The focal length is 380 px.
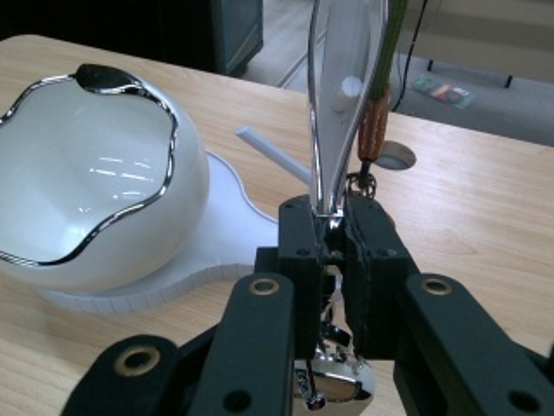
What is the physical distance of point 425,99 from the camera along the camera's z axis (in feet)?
5.933

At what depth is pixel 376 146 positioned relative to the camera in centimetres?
18.3

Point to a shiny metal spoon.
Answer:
(343, 85)

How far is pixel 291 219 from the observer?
9.5 cm

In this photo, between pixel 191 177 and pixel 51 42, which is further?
pixel 51 42

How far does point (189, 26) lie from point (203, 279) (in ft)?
4.472

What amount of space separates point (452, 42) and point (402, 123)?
3.625 feet

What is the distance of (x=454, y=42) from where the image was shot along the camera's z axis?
1275 millimetres

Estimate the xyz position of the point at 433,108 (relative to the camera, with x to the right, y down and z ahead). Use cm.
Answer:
(74.6, -47.4, 174.8)

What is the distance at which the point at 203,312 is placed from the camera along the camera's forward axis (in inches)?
9.59

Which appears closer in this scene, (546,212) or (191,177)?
(191,177)

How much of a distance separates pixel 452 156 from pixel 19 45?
0.574 m

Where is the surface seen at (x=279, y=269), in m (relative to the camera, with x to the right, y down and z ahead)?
(0.001, 0.013, 0.080)

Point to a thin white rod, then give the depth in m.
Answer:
(272, 155), 0.202 m

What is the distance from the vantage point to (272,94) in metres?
0.449

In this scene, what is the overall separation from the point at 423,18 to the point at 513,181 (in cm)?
113.1

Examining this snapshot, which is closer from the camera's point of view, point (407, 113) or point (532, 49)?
point (532, 49)

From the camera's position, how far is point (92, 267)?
7.37 inches

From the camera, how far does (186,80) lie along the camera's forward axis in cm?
47.0
